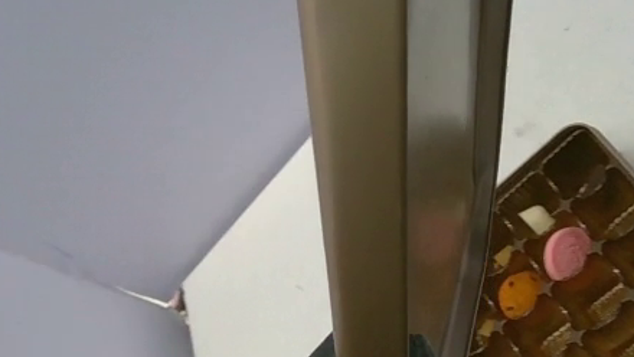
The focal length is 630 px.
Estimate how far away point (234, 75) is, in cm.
70.5
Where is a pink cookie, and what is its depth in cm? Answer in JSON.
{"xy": [566, 249], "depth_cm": 42.7}
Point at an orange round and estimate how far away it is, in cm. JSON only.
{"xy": [520, 287], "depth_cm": 44.8}
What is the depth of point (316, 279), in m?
0.670
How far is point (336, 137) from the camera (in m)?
0.070
